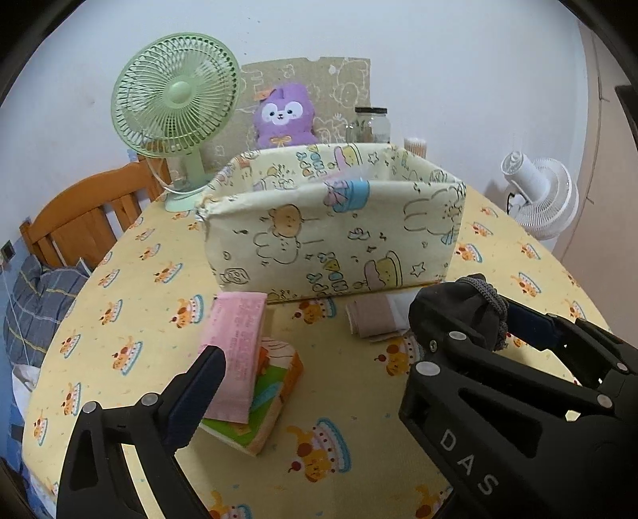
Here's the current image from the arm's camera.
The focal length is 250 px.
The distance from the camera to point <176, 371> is 15.6 centimeters.
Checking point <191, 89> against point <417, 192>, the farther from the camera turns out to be point <191, 89>.
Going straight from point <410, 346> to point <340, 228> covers 9.8 centimeters.
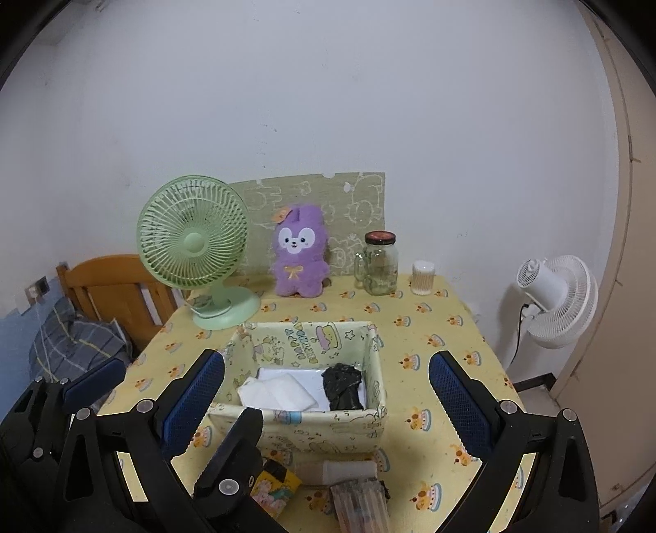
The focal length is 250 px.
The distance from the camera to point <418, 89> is 46.8 centimeters.
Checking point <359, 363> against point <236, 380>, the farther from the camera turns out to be point <359, 363>.
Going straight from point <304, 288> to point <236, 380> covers 32.1 centimeters.
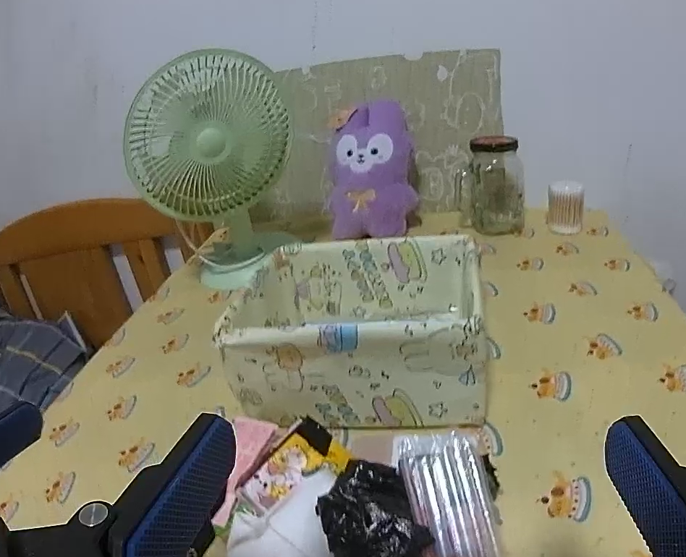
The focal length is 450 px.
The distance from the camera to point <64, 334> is 97.7 centimeters.
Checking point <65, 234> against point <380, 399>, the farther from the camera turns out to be point <65, 234>.
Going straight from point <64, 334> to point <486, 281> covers 101.6 centimeters.
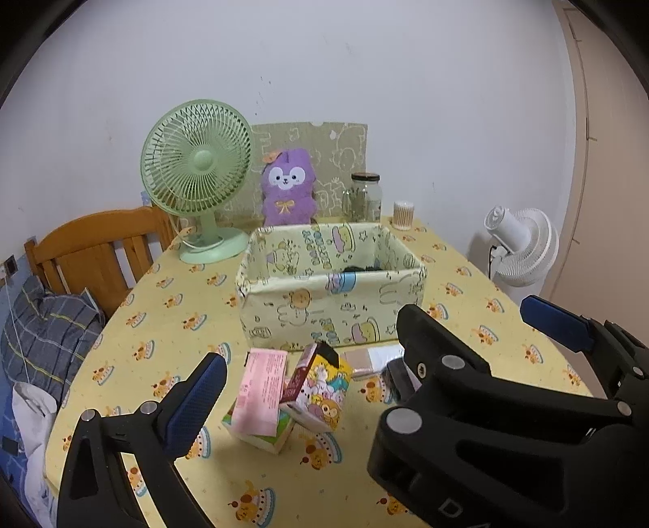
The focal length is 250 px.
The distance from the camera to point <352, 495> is 14.3 centimeters.
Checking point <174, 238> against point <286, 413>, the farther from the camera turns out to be point <174, 238>.
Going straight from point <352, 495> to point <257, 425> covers 9.7 centimeters.
